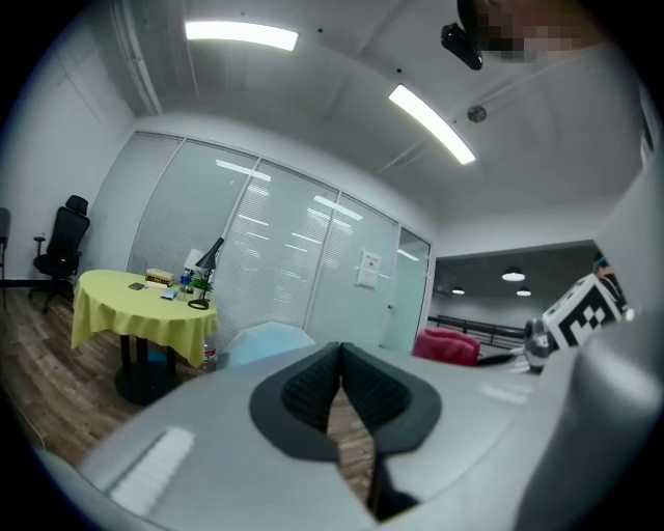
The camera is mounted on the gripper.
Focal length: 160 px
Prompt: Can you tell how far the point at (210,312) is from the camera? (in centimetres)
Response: 90.8

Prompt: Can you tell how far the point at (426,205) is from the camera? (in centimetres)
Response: 293.5

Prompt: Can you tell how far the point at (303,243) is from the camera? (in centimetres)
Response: 189.1

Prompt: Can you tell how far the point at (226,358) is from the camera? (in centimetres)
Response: 110.9

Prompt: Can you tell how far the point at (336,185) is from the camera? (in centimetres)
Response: 209.4

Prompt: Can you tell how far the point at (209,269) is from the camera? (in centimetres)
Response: 103.7

